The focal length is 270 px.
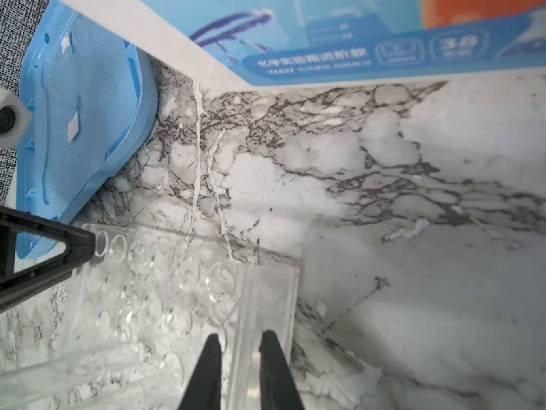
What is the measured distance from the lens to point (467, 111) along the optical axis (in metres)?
0.103

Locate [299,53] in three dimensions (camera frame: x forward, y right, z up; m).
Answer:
(0.092, 0.008, 0.048)

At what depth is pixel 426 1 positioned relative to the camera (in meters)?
0.063

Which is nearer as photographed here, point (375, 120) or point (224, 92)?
point (375, 120)

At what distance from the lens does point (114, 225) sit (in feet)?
0.662

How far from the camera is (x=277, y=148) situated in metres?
0.139

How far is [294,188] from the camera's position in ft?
0.429

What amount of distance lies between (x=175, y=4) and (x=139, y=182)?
0.144 meters

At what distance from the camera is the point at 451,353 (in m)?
0.096

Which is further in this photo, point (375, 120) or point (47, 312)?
point (47, 312)

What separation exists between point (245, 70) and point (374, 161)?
64 mm

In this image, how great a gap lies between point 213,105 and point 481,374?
163 millimetres

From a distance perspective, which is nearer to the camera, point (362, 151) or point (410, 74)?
point (410, 74)

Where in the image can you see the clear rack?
[153, 282]

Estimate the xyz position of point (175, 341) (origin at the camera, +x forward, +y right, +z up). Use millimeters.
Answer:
(152, -57, -73)

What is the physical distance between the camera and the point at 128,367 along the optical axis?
168 mm

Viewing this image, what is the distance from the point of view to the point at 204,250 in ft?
0.499
